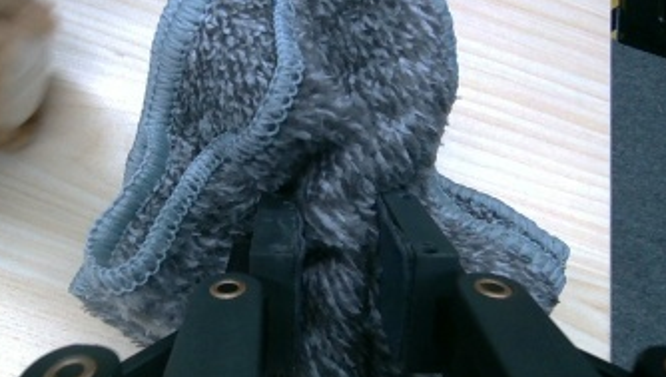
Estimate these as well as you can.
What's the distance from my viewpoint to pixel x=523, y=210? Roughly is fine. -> 21 cm
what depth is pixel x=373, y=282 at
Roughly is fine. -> 9 cm
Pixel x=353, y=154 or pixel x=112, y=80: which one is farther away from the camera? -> pixel x=112, y=80
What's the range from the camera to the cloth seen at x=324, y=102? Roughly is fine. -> 9 cm
